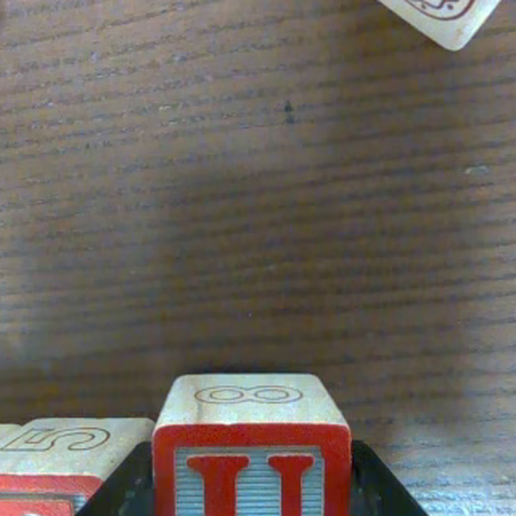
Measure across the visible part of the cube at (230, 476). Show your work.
Actual size ≈ 2.9 cm
Edges: (155, 476), (349, 476)
Size in the image = 349 − 155 = 194 px
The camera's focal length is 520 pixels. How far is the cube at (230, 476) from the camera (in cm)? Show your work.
Depth = focal length × actual size / size in the image = 520 × 2.9 / 194 = 7.8 cm
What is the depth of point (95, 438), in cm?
10.3
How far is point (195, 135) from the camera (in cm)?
10.8
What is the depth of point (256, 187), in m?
0.108
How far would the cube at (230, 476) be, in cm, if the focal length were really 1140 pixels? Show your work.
Depth = focal length × actual size / size in the image = 1140 × 2.9 / 194 = 17.0 cm
